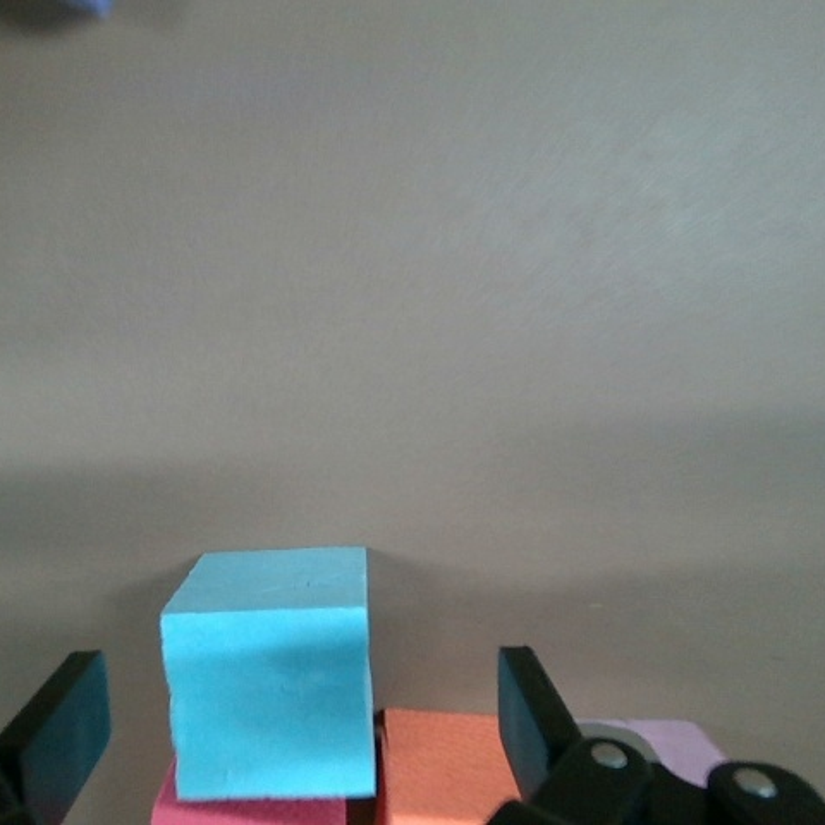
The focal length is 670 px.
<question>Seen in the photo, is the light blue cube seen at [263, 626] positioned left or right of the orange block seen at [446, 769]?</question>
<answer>Left</answer>
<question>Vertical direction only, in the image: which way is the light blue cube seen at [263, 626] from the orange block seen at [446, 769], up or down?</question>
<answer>Up</answer>
